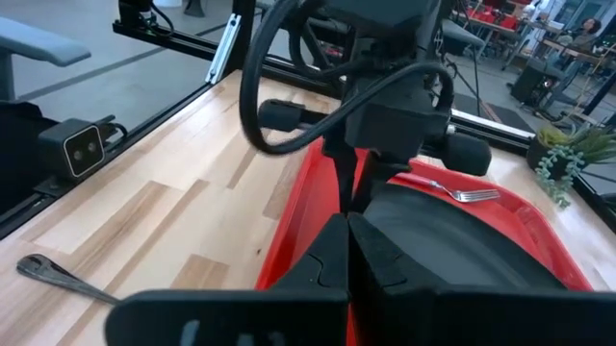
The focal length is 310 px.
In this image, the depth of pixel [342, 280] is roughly 0.063 m.
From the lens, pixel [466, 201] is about 0.468 m away.
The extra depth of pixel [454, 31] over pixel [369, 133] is 0.873 m.
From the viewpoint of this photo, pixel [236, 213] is 0.335 m away.
